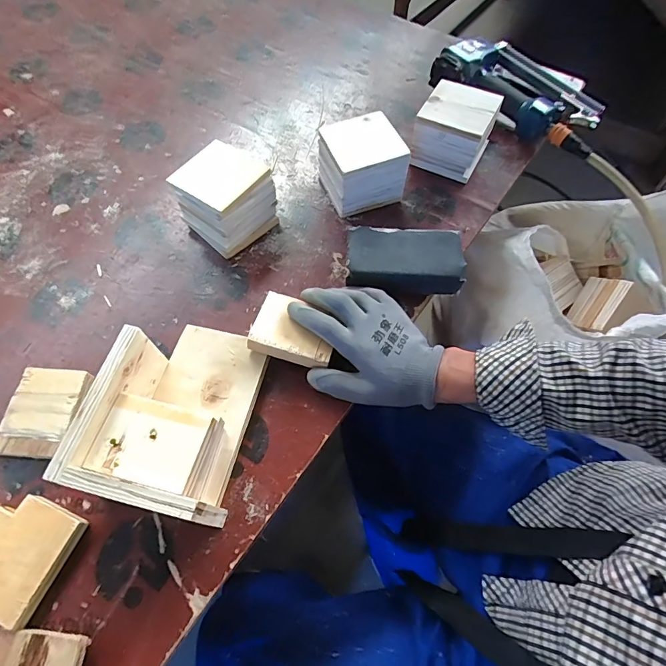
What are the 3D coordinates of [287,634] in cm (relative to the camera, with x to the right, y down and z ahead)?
(-5.2, 34.6, 48.0)

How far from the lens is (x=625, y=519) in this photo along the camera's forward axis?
403mm

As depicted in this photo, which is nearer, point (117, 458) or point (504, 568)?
point (117, 458)

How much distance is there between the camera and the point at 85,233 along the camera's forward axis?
21.92 inches

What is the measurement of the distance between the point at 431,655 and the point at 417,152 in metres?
0.610

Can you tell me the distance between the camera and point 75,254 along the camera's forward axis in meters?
0.542

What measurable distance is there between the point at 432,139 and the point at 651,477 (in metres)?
0.472

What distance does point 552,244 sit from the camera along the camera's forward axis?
2.270ft

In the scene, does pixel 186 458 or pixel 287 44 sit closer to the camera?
pixel 186 458

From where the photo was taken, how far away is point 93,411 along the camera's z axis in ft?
1.171

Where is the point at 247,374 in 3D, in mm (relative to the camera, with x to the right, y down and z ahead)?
(-92, 44, 450)

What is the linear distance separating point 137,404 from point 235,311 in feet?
0.551

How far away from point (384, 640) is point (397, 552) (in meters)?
0.267

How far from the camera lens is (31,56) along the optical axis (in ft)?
2.351

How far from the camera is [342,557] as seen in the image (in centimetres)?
89.7

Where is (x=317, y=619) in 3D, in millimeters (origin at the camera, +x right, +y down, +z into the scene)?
(-18, 342, 501)

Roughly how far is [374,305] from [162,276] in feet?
0.890

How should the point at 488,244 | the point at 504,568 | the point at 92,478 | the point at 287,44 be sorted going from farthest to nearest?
the point at 287,44
the point at 488,244
the point at 504,568
the point at 92,478

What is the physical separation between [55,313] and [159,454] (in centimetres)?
27.1

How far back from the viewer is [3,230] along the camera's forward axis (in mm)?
559

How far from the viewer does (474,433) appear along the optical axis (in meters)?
0.570

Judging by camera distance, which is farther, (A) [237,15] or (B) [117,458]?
(A) [237,15]

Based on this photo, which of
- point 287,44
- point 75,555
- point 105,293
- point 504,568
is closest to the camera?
point 75,555
